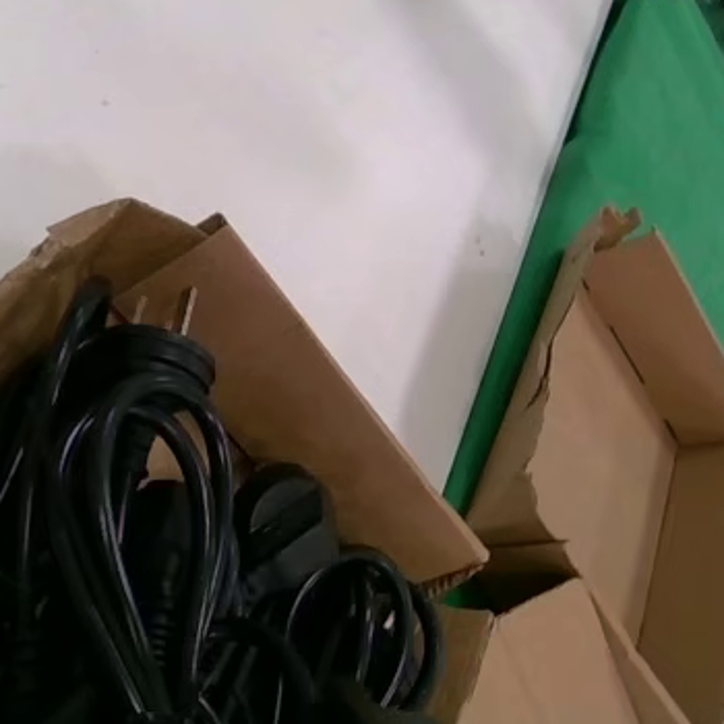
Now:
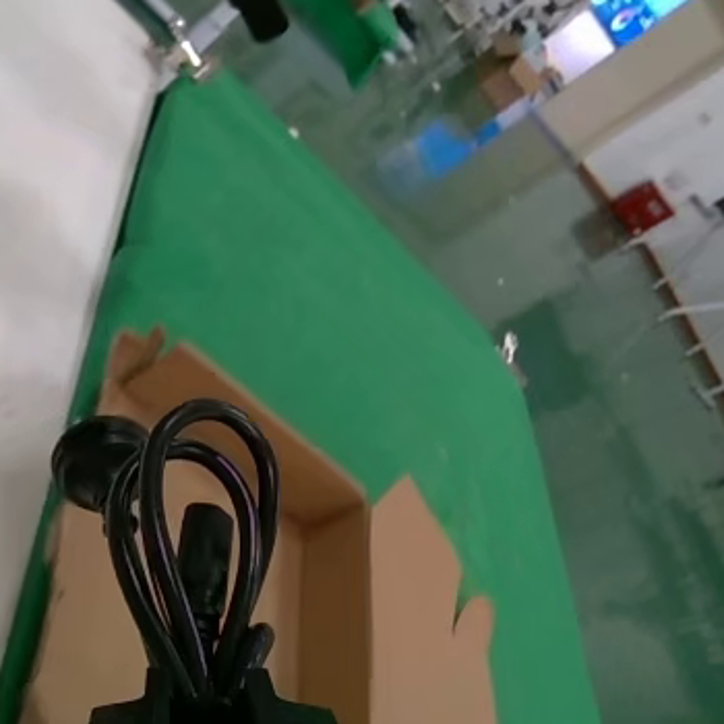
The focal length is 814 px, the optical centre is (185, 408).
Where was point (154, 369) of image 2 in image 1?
[616, 249]
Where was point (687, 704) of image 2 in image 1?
out of view
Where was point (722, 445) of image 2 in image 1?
out of view
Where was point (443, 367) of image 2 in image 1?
out of view
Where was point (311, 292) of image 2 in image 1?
[718, 234]
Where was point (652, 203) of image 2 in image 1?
out of view
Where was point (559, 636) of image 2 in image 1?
out of view
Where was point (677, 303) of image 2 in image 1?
out of view
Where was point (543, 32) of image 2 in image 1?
out of view
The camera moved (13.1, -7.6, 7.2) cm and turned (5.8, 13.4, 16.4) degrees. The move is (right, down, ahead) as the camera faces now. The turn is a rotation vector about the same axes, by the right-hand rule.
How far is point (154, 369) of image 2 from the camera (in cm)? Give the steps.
In image 1: (616, 249)
Lens distortion: small
Corrected for the turn = (616, 249) rotated by (-5.8, -13.4, -16.4) degrees = (349, 264)
Parallax in x = 349 - 154 = 195 px
Pixels from centre = 349 - 185 = 164 px
Depth = (focal length × move right - pixels from centre × move ahead) / parallax = (814 × 13.1 - 164 × 7.2) / 195 = (10663.4 - 1180.8) / 195 = 9482.6 / 195 = 48.6 cm
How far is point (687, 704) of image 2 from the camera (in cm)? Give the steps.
In image 1: out of view, so can't triangulate
Depth ≈ 319.6 cm
